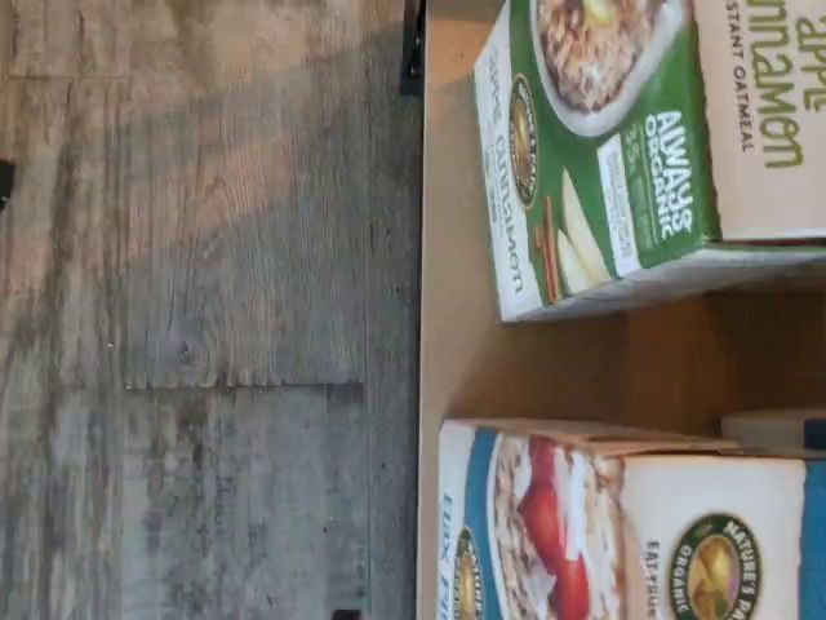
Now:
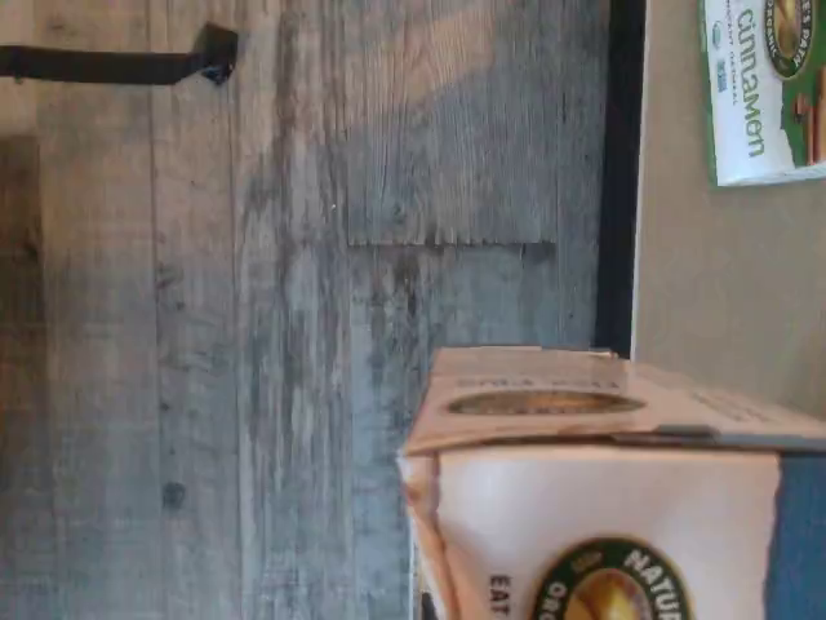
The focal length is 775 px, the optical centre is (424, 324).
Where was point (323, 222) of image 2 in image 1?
[97, 364]
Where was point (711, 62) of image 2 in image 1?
[487, 190]
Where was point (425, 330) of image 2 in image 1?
[212, 485]
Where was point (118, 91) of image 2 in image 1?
out of view
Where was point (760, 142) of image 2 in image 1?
[520, 277]
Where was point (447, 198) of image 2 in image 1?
[241, 335]
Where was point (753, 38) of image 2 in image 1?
[505, 164]
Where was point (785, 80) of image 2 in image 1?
[526, 210]
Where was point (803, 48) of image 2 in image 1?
[533, 174]
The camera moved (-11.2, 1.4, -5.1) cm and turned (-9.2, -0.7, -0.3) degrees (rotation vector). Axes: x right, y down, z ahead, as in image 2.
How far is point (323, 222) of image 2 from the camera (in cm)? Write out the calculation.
In image 1: (97, 364)
Lens distortion: small
With the camera's turn undone = (97, 364) rotated by (9.2, 0.7, 0.3) degrees = (107, 238)
Disparity in x = 107 − 323 = -216 px
Pixels from centre = 107 − 424 = -317 px
Depth = (focal length × move right − pixels from centre × move ahead) / disparity = (775 × (-11.2) − (-317) × (-5.1)) / (-216) = (-8680 − 1616.7) / (-216) = -10296.7 / (-216) = 47.7 cm
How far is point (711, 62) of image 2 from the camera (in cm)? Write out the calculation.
In image 1: (487, 190)
Lens distortion: small
With the camera's turn undone = (487, 190) rotated by (9.2, 0.7, 0.3) degrees = (500, 57)
Disparity in x = 500 − 711 = -211 px
Pixels from centre = 500 − 424 = 76 px
Depth = (focal length × move right − pixels from centre × move ahead) / disparity = (775 × (-11.2) − 76 × (-5.1)) / (-211) = (-8680 − (-387.6)) / (-211) = -8292.4 / (-211) = 39.3 cm
